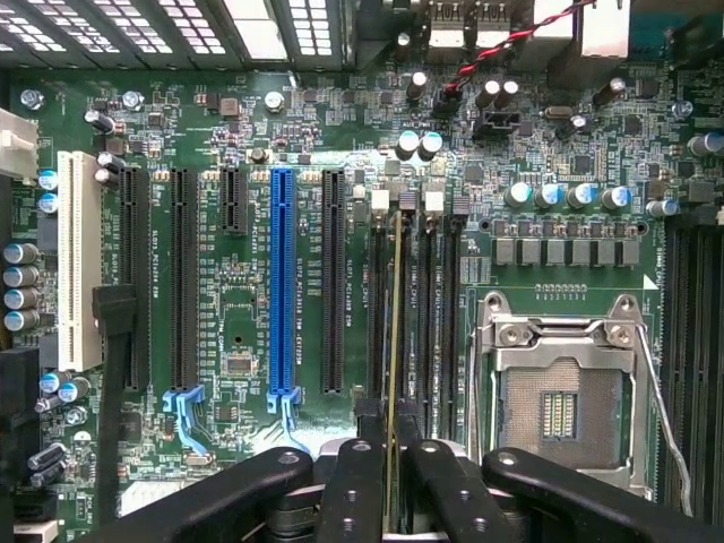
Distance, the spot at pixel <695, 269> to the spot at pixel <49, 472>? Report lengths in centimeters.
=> Approximately 28.1 cm.
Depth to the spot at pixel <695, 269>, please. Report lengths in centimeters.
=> Maybe 18.5 cm.
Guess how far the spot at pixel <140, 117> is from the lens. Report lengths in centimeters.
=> Estimated at 18.5 cm.
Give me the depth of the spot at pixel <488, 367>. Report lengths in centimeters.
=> It's roughly 18.7 cm from the lens.
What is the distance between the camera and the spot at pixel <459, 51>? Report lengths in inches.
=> It's roughly 6.8 in from the lens.
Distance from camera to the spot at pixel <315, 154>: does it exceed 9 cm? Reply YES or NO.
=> YES
